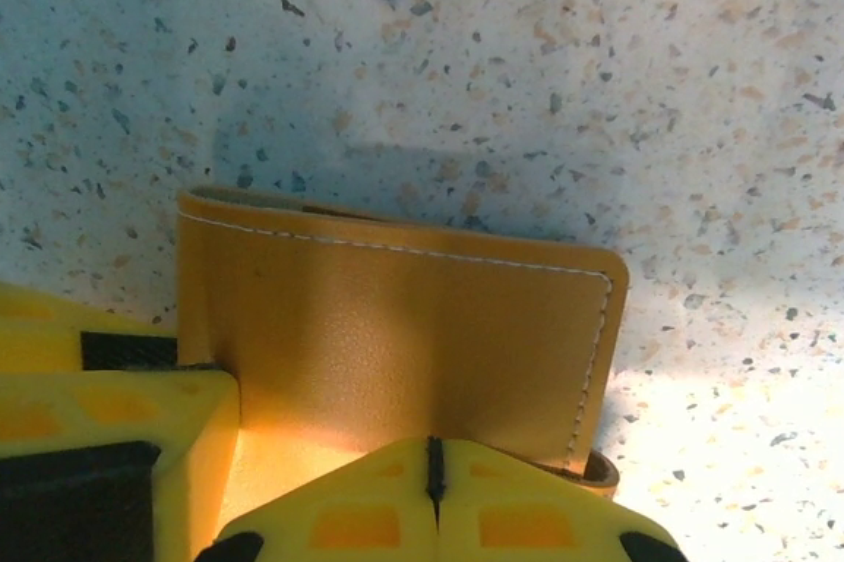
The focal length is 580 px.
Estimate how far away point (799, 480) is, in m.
0.117
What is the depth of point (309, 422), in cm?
10.1
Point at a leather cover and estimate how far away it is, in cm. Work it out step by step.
Pixel: (367, 332)
Endpoints: (179, 351), (612, 351)
Size in the image = 612 − 179 = 433 px
Actual size ≈ 7.5 cm
Depth = focal length × actual size / size in the image = 580 × 7.5 / 433 = 10.0 cm
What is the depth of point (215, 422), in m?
0.083
